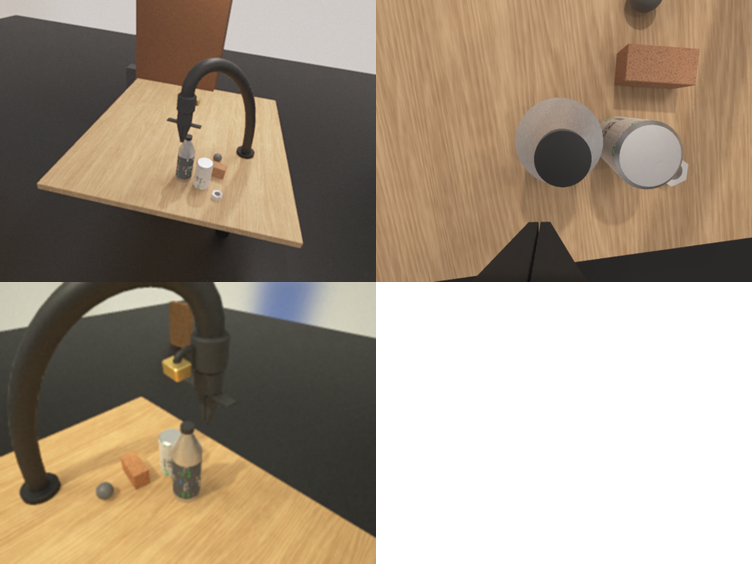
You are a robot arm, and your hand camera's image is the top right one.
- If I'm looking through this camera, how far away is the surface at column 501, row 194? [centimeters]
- 34.2 cm
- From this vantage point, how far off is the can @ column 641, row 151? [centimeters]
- 21.7 cm
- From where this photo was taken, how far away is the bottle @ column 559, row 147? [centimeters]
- 12.2 cm
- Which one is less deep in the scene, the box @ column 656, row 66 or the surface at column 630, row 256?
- the box @ column 656, row 66
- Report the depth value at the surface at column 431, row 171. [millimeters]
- 334 mm
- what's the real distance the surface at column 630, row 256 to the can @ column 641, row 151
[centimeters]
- 100.5 cm
